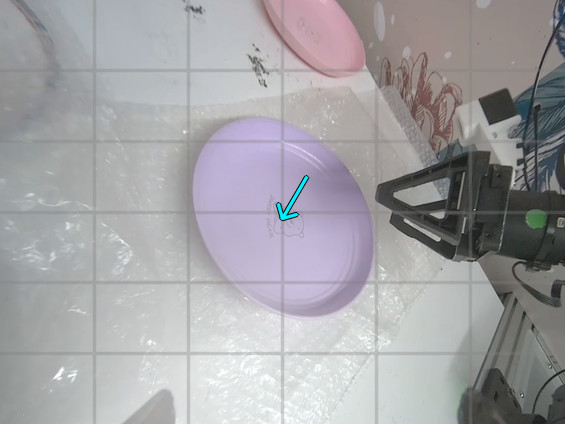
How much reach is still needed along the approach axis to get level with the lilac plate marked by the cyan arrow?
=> 8.4 in
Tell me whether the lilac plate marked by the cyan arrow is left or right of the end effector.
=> left
